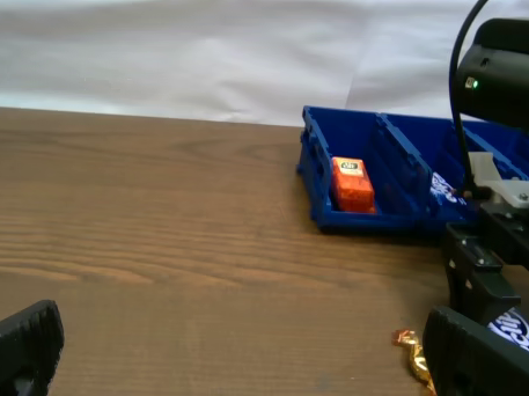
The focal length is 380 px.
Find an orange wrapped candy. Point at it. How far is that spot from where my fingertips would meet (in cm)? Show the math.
Where the fingertips would meet: pixel (236, 327), depth ≈ 9.6 cm
Orange wrapped candy: pixel (352, 182), depth ≈ 39.8 cm
Forward = object depth − fingertip depth = 39.8 − 9.6 = 30.2 cm
Right of the fingertips ≈ 12.4 cm
Down from the fingertips ≈ -4.2 cm
Distance = √(forward² + right² + down²) = √(30.2² + 12.4² + (-4.2)²) = 32.9 cm
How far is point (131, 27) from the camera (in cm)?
54.4
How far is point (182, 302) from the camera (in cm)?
30.5
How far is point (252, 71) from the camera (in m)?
0.578
